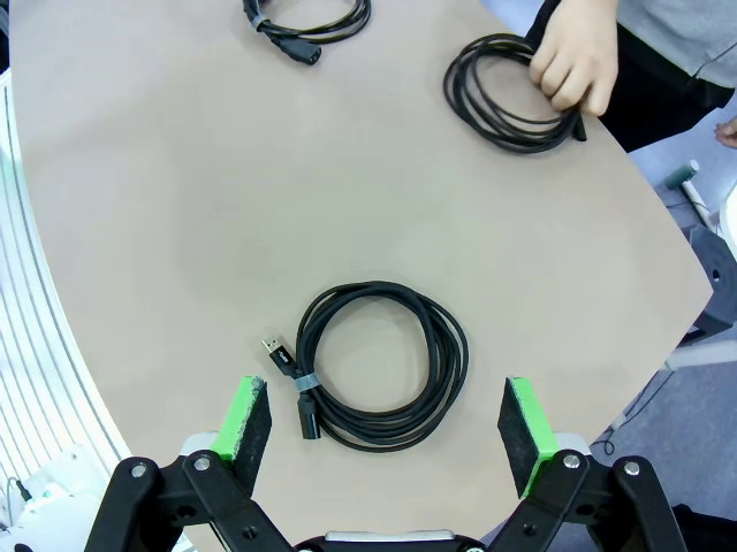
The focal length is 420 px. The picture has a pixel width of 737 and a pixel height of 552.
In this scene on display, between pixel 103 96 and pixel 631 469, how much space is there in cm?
56.2

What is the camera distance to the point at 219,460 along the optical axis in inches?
3.55

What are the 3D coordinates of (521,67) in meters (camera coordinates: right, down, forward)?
(0.177, -0.254, 0.417)

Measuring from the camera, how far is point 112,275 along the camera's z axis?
1.128 ft

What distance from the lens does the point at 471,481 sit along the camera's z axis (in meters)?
0.319

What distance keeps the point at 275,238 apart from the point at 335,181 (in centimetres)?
7.6

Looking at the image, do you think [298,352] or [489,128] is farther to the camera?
[489,128]

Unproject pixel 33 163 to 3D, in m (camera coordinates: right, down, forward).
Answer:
(-0.403, -0.146, 0.368)

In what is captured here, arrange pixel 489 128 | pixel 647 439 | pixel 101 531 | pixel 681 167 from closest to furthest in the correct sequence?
pixel 101 531 < pixel 489 128 < pixel 647 439 < pixel 681 167

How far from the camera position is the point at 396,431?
0.318 metres

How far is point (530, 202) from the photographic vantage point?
37.7 centimetres

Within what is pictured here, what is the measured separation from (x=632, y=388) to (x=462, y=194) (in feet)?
0.834

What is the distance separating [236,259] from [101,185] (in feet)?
0.598

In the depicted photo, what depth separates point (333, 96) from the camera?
394mm

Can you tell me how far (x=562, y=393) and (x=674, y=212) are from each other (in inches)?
59.55

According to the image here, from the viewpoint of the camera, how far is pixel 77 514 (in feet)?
1.235

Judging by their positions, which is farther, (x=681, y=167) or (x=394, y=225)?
(x=681, y=167)

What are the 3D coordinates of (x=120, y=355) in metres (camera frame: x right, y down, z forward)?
(-0.227, 0.064, 0.328)

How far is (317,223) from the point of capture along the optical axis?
36.3 centimetres

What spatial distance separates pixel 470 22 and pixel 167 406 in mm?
533

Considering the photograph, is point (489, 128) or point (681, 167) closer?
point (489, 128)

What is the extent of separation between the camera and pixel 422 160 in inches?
15.01

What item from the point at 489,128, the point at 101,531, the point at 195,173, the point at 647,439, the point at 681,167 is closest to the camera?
the point at 101,531
